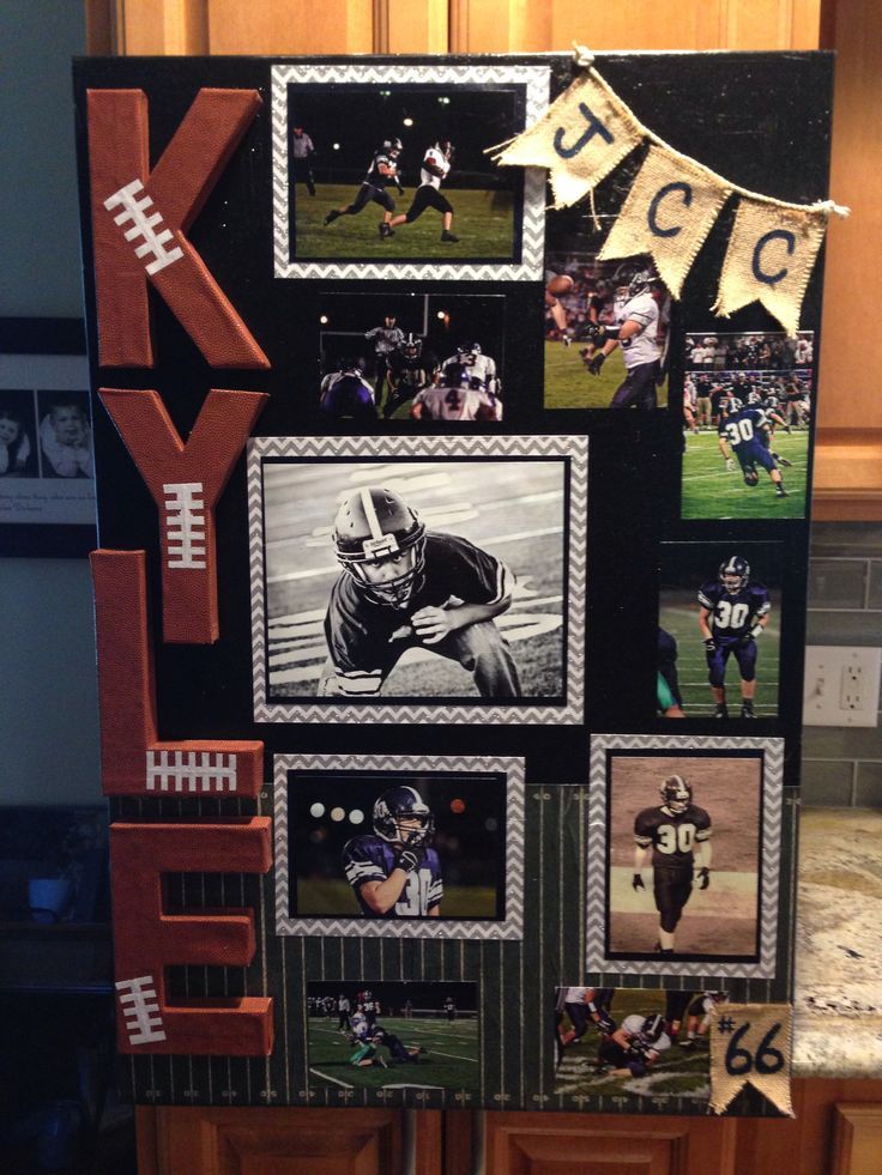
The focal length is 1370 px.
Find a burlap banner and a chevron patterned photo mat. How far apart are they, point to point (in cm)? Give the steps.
Burlap banner: pixel (672, 201), depth ≈ 112.9 cm
Chevron patterned photo mat: pixel (440, 453), depth ≈ 116.4 cm
Difference across the image ≈ 28.1 cm
Depth difference = 116.4 - 112.9 = 3.5 cm
Distance = sqrt(difference across the image^2 + depth difference^2) = sqrt(28.1^2 + 3.5^2) = 28.3 cm
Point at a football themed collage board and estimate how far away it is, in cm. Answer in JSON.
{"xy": [455, 570], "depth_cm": 117.9}
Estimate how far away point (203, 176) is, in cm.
112.6
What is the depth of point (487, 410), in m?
1.157
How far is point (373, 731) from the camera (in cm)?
119.9
